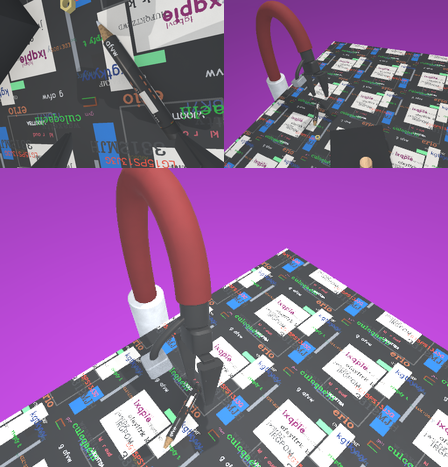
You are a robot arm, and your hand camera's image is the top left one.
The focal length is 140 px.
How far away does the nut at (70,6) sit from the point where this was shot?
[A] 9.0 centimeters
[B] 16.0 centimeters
[B] 16.0 centimeters
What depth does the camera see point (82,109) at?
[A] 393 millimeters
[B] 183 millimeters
[B] 183 millimeters
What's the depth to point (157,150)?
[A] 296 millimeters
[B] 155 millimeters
[B] 155 millimeters
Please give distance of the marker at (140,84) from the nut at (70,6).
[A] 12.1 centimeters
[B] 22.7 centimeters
[A] 12.1 centimeters
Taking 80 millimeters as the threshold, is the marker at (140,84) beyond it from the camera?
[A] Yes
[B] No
[A] Yes
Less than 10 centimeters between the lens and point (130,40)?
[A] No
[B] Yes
[A] No
